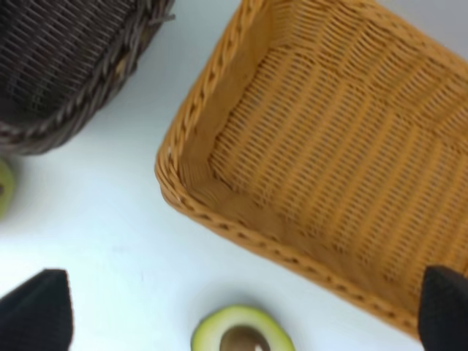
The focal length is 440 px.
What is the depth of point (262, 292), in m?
0.353
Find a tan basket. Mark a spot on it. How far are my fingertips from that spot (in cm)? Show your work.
Where the fingertips would meet: pixel (250, 291), depth ≈ 12.0 cm
Tan basket: pixel (219, 212), depth ≈ 28.3 cm
Ahead = object depth - fingertip depth = 28.3 - 12.0 = 16.3 cm
Right of the fingertips ≈ -1.4 cm
Down from the fingertips ≈ -0.9 cm
Total distance = sqrt(ahead^2 + right^2 + down^2) = sqrt(16.3^2 + (-1.4)^2 + (-0.9)^2) = 16.4 cm
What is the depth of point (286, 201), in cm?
34.5
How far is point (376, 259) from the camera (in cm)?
35.2
